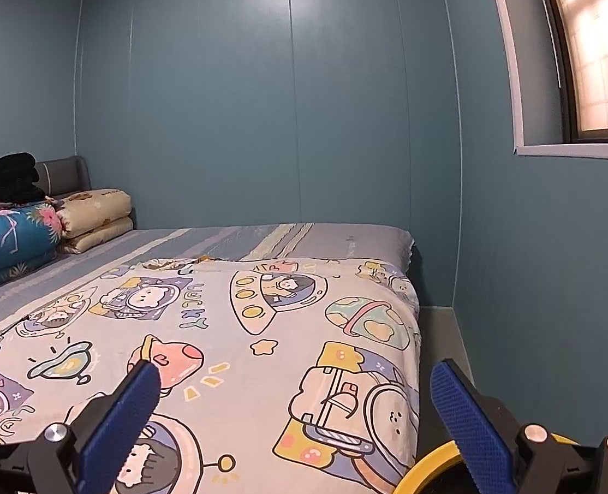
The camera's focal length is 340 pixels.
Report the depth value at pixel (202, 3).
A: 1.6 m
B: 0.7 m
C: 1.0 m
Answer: A
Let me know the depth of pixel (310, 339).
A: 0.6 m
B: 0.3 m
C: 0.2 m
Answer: A
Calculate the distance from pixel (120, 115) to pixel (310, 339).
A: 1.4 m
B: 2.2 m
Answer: B
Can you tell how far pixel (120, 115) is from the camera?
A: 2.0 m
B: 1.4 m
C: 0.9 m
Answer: A
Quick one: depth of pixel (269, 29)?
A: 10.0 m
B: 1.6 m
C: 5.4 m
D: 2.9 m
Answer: B
